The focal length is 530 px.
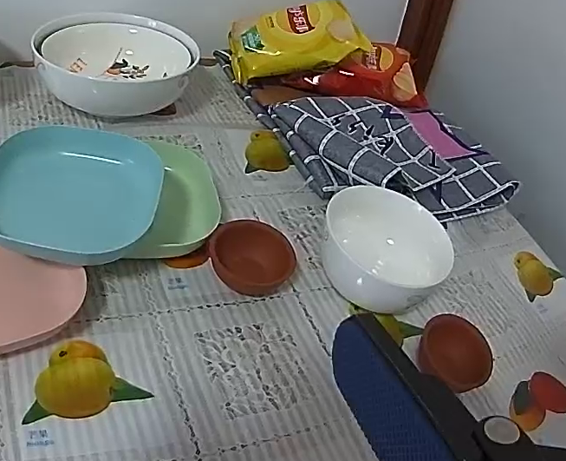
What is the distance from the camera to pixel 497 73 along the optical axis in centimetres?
76.7

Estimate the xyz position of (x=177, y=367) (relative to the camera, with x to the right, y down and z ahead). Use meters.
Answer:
(-0.070, 0.097, 0.362)

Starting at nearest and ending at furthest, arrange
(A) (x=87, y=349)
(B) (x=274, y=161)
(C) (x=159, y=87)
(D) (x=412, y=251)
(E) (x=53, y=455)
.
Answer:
(E) (x=53, y=455) → (A) (x=87, y=349) → (D) (x=412, y=251) → (C) (x=159, y=87) → (B) (x=274, y=161)

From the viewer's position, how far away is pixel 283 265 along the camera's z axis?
17.22 inches

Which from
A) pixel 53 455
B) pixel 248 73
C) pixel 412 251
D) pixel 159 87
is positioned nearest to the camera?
pixel 53 455

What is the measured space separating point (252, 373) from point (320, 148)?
0.253 meters

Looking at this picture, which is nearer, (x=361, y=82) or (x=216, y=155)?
(x=216, y=155)

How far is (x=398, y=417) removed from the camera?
0.095m

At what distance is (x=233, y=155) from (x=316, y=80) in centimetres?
19.6

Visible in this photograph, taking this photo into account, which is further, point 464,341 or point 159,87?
point 159,87

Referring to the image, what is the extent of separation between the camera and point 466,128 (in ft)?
2.775

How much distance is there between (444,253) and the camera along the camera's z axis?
0.457 m

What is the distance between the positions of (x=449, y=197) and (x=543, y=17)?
13.12 inches

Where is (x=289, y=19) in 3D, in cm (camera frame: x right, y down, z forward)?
(1.8, -27.1, 66.6)

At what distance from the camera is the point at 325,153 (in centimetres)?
53.8

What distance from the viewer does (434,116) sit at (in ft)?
2.252

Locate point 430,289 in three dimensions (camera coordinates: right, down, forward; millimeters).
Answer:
(120, 48, 415)

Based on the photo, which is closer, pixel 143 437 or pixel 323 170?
pixel 143 437

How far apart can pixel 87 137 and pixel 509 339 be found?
43.3cm

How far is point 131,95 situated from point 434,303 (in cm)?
36.1

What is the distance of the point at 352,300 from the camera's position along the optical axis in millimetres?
438

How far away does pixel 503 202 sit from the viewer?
2.009 ft

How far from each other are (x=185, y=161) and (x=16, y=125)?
0.615 ft
